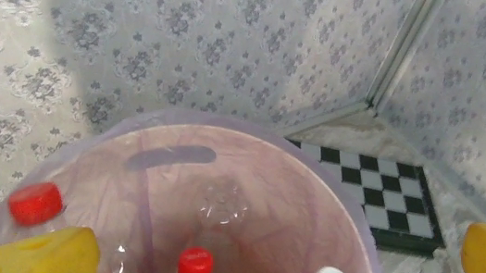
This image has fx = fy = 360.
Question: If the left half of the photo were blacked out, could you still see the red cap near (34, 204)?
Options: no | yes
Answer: no

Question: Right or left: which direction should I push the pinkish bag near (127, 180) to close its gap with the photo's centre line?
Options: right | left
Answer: right

